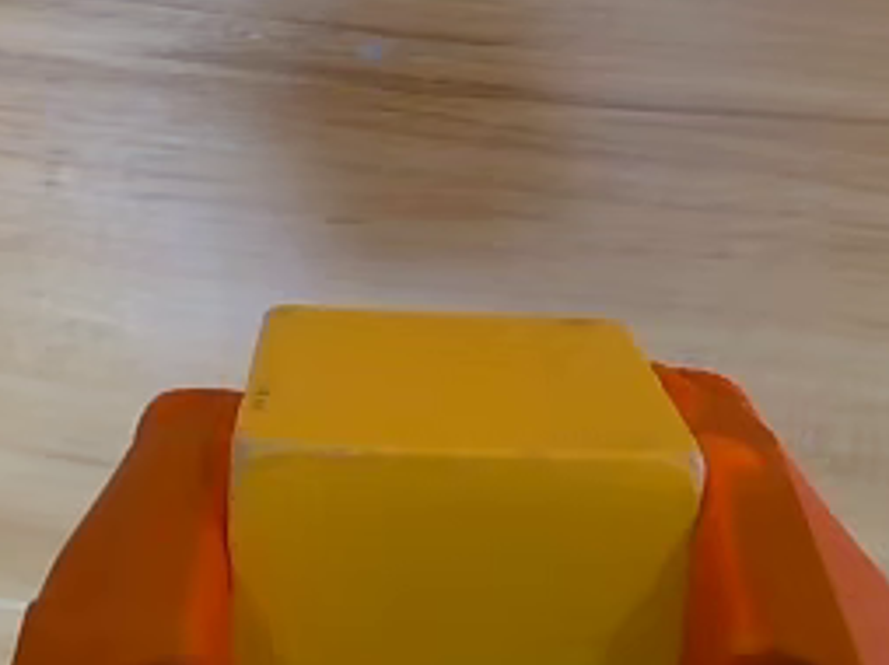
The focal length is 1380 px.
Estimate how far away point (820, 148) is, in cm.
20.4
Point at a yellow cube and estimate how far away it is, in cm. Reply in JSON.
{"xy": [463, 509], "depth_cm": 11.3}
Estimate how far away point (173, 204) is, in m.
0.207
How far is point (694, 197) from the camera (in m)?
0.207
